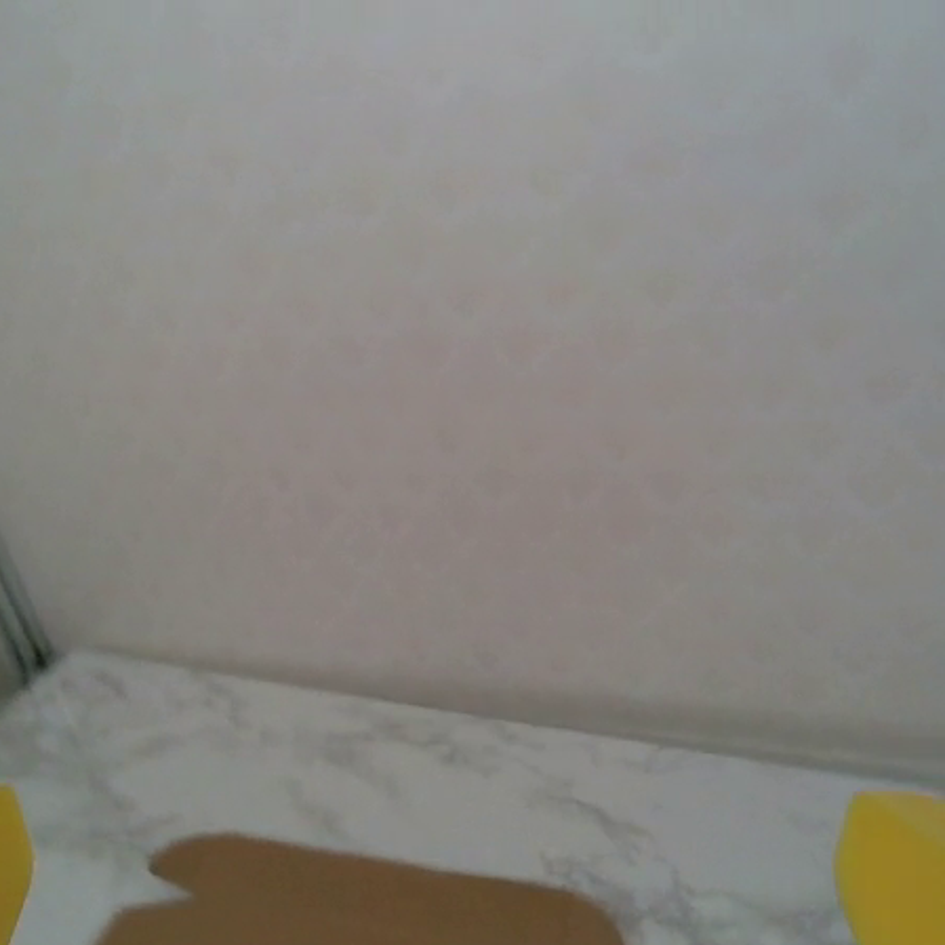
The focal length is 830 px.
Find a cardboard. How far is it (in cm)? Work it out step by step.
Location: (289, 927)
Endpoints: (112, 922), (611, 922)
Size in the image = 611 − 112 = 499 px
Real size ≈ 35.9 cm
Distance from the camera = focal length × real size ÷ size in the image = 830 × 35.9 ÷ 499 = 59.7 cm
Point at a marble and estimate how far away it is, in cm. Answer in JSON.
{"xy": [706, 851], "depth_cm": 57.6}
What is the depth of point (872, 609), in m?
0.57
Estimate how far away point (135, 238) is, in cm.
63.1
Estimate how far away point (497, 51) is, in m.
0.47
